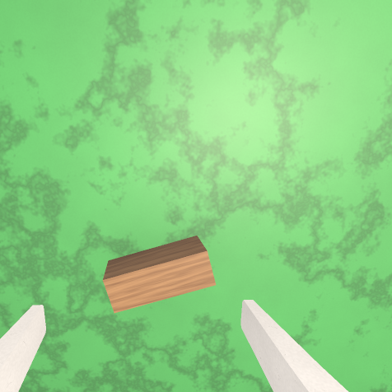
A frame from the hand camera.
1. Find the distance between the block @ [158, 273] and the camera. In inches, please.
5.0 in, roughly.
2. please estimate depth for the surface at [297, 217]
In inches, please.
The depth is 6.4 in.
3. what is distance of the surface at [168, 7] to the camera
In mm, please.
I'd estimate 126 mm.
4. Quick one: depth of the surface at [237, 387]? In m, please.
About 0.178 m.
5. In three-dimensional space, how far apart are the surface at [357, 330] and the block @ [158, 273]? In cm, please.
About 14.4 cm.
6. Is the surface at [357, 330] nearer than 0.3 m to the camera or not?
Yes
